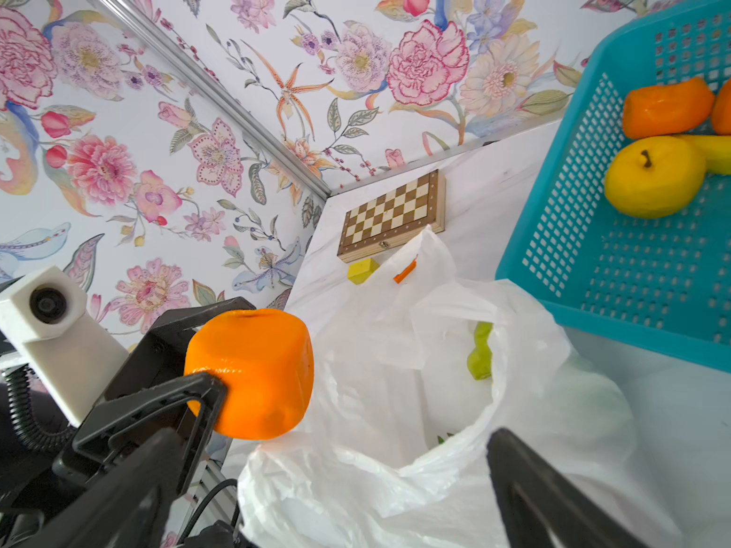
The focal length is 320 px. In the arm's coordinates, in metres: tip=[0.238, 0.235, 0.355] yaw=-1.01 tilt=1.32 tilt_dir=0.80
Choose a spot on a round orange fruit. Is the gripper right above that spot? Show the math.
Round orange fruit: at (250, 374)
Spot straight below the gripper: (594, 534)
Offset right in the picture: about -0.059 m
Offset up in the picture: about 0.044 m
Picture right, in the arm's axes = (cos(yaw), sin(yaw)) = (cos(-1.01), sin(-1.01)) = (0.532, -0.847)
Picture up, in the arm's axes = (-sin(yaw), cos(yaw)) = (0.847, 0.532)
Move = offset right * picture right + offset up * picture up = -0.059 * (0.532, -0.847) + 0.044 * (0.847, 0.532) = (0.006, 0.073) m
Target = tip + move = (0.238, 0.235) + (0.006, 0.073) = (0.244, 0.308) m
Length of the move = sqrt(0.006^2 + 0.073^2) = 0.073 m
Lined up (within 0.02 m)? 0.073 >= 0.02, so no
